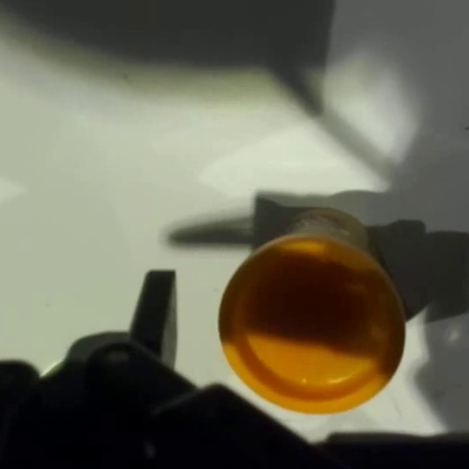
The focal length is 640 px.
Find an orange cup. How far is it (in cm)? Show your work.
Pixel: (313, 305)
Edge pixels: (269, 242), (354, 405)
Apparent size = √((354 - 269)² + (405 - 242)²) = 184 px
Physical size ≈ 5.1 cm
Distance from the camera = focal length × physical size / apparent size = 640 × 5.1 / 184 = 17.7 cm
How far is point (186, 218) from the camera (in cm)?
23.1
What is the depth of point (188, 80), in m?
0.22
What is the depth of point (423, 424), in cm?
23.3
